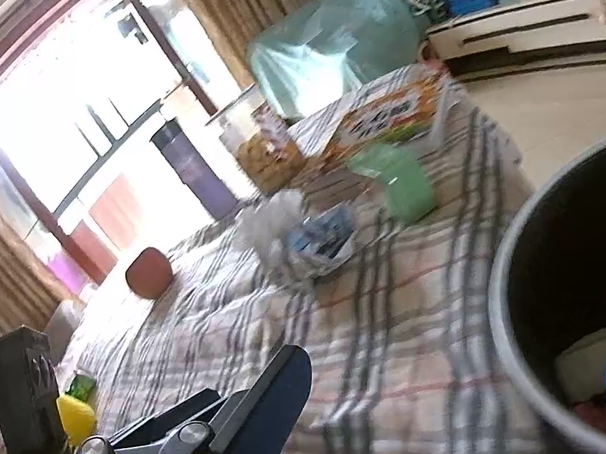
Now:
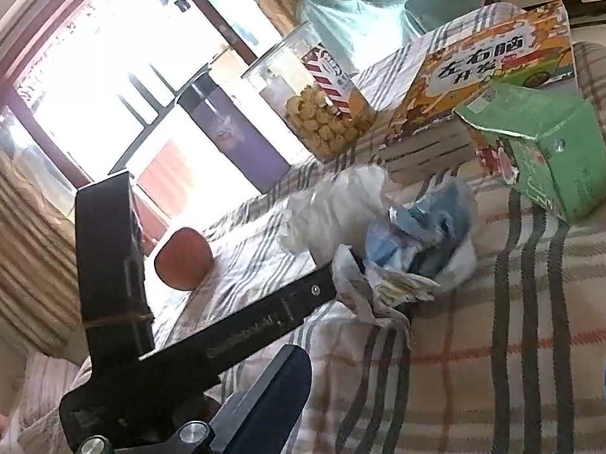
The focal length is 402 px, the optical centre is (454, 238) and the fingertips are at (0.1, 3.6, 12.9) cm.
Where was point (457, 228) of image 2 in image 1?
[345, 232]
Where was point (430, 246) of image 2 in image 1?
[327, 242]
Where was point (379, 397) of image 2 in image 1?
[293, 335]
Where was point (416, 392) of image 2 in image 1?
[314, 328]
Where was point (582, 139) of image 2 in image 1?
[408, 177]
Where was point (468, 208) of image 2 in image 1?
[352, 220]
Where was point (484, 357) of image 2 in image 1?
[349, 300]
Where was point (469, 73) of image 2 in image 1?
[370, 130]
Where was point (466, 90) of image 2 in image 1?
[366, 143]
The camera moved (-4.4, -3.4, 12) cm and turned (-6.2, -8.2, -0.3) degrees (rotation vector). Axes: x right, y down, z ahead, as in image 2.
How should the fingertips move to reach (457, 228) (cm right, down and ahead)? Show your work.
In image 1: (345, 232)
Lens distortion: too large to triangulate
Estimated depth ≈ 18.4 cm
Right of the camera = (x − centre x) × depth / focal length = (457 − 454) × 18.4 / 402 = 0.1 cm
Down from the camera = (y − centre y) × depth / focal length = (228 − 238) × 18.4 / 402 = -0.5 cm
Offset = (right, down, depth) − fingertips = (0.1, -0.5, 18.4) − (0.1, 3.6, 12.9) = (0.0, -4.1, 5.5) cm
Is that point where the fingertips would close? no
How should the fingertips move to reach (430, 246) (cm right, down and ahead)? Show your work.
In image 1: (327, 242)
Lens distortion: small
With the camera's turn undone = (327, 242) rotated by (6.2, 8.2, 0.3) degrees = (388, 198)
Parallax in y = 198 − 246 = -48 px
Pixels from centre = 198 − 238 = -40 px
Depth = (focal length × move down − pixels from centre × move ahead) / parallax = (402 × (-3.4) − (-40) × 12) / (-48) = (-1366.8 − (-480)) / (-48) = -886.8 / (-48) = 18.5 cm
Right of the camera = (x − centre x) × depth / focal length = (430 − 454) × 18.5 / 402 = -1.1 cm
Down from the camera = (y − centre y) × depth / focal length = (246 − 238) × 18.5 / 402 = 0.4 cm
Offset = (right, down, depth) − fingertips = (-1.1, 0.4, 18.5) − (0.1, 3.6, 12.9) = (-1.2, -3.2, 5.6) cm
Is that point where the fingertips would close? no
